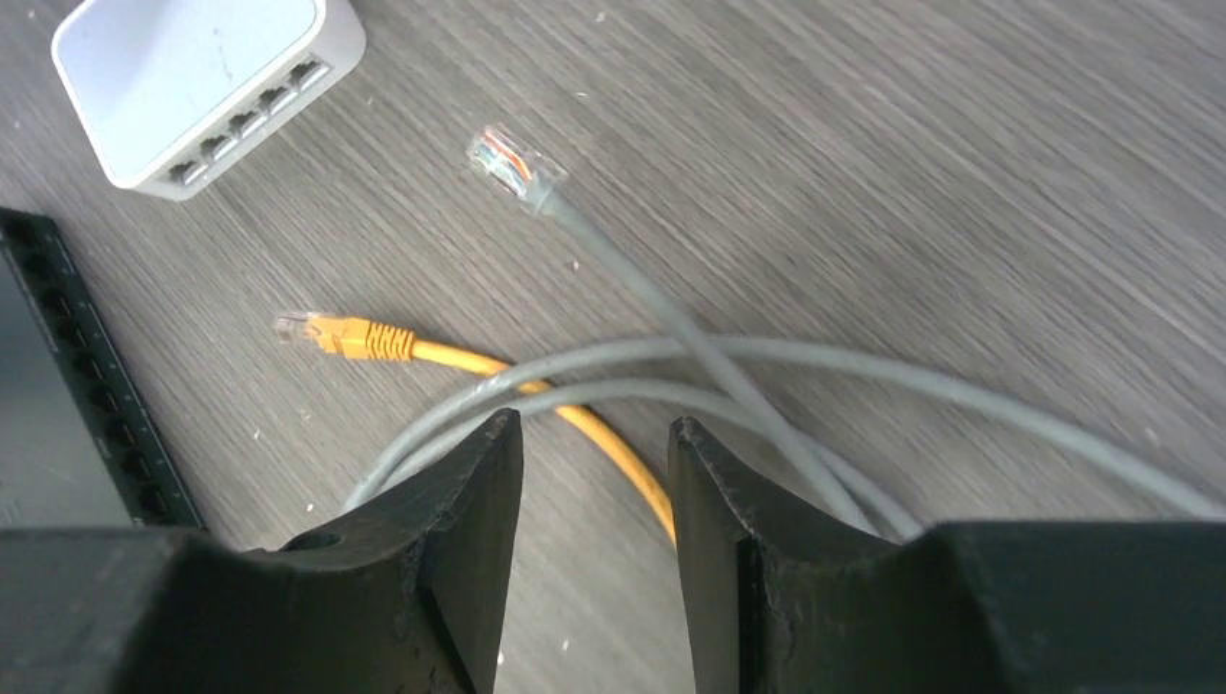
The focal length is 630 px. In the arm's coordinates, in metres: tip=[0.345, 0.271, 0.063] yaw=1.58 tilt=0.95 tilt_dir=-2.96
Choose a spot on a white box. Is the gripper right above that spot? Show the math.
White box: pixel (190, 73)
Going straight down, the gripper lands at: (629, 420)
Offset right in the image ≈ -0.147 m
Offset up in the image ≈ 0.116 m
Image right, in the arm's axes = (cos(yaw), sin(yaw)) = (cos(1.58), sin(1.58)) = (-0.009, 1.000)
Image up, in the arm's axes = (-sin(yaw), cos(yaw)) = (-1.000, -0.009)
Move = offset right · image right + offset up · image up = -0.147 · (-0.009, 1.000) + 0.116 · (-1.000, -0.009) = (-0.115, -0.148) m
Target = tip + move = (0.345, 0.271) + (-0.115, -0.148) = (0.230, 0.123) m
Length of the move = √((-0.115)² + (-0.148)²) = 0.187 m
Lined up (within 0.02 m)? 0.187 ≥ 0.02, so no
